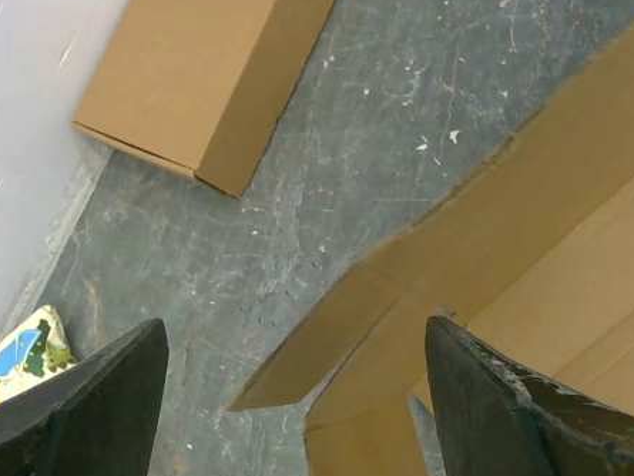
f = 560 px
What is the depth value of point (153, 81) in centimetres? Looks like 50.1cm.
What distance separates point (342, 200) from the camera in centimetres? 45.4cm.
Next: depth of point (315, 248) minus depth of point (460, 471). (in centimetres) Point (315, 248) is farther by 34.0cm.
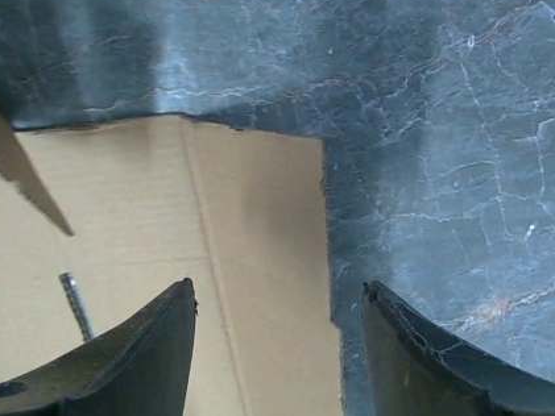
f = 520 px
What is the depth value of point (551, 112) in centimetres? Looks like 16.7cm.
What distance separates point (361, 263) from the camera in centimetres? 19.8cm.
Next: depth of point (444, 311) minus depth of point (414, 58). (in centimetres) Point (444, 311) is farther by 3.9cm.
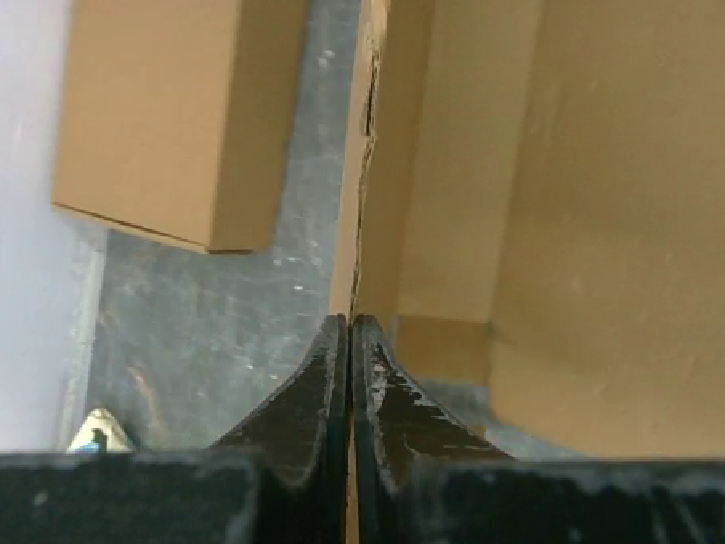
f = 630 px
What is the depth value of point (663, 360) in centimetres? Looks like 32.8cm.
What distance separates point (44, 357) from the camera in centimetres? 56.3cm.
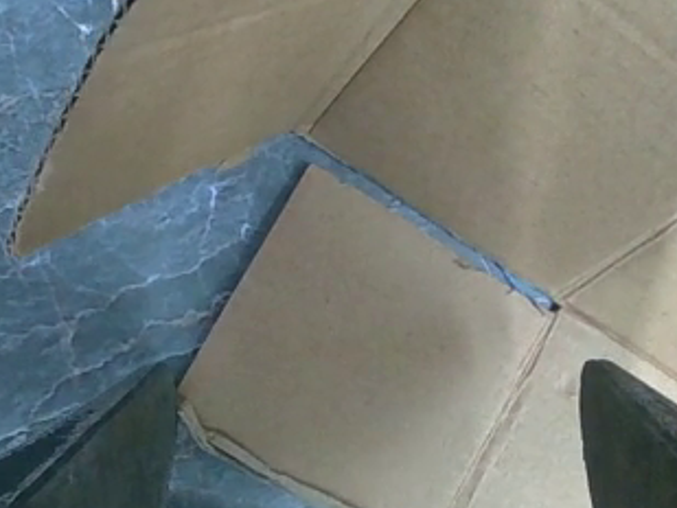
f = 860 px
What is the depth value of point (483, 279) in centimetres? Looks like 16.6cm.
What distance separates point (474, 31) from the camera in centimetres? 14.6cm.
